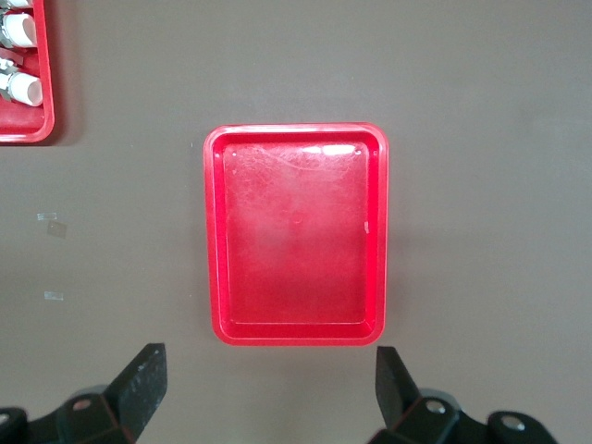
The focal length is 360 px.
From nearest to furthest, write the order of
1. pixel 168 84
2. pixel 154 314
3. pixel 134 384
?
pixel 134 384
pixel 168 84
pixel 154 314

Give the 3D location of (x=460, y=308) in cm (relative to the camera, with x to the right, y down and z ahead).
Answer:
(25.5, 13.4, 56.1)

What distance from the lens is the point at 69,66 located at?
53.0 centimetres

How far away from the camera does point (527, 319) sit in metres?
0.560

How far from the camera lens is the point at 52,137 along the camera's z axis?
546 millimetres

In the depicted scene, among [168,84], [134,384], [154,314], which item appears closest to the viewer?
[134,384]

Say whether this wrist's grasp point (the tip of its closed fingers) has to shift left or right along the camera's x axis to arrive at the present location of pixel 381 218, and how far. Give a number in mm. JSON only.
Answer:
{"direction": "right", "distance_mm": 132}

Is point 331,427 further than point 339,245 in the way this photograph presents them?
Yes

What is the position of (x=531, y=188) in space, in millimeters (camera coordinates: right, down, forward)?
(350, -53, 532)

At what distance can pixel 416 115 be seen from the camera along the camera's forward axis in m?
0.523

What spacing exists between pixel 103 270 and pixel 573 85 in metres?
0.765

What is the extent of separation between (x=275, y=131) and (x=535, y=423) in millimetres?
467

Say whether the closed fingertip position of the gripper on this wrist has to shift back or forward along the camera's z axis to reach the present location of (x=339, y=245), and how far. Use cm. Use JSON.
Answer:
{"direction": "forward", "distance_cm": 38.8}

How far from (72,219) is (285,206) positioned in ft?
1.112

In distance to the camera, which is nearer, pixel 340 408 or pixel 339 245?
pixel 339 245

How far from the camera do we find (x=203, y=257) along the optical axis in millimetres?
564

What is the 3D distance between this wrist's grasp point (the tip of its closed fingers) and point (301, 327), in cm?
41.3

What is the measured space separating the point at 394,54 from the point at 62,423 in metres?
0.551

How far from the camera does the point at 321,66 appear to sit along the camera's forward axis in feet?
1.701

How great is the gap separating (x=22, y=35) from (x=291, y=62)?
37.3 cm

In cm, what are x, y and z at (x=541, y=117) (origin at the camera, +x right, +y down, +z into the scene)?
(35.5, -15.6, 51.8)

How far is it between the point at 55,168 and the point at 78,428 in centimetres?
57.4

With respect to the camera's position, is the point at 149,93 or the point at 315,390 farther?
the point at 315,390

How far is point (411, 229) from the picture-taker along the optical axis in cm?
54.7

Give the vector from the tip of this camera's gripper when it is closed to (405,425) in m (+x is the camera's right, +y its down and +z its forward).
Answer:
(0.040, -0.004, -0.067)

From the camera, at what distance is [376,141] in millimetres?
509

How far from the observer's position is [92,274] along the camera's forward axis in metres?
0.574
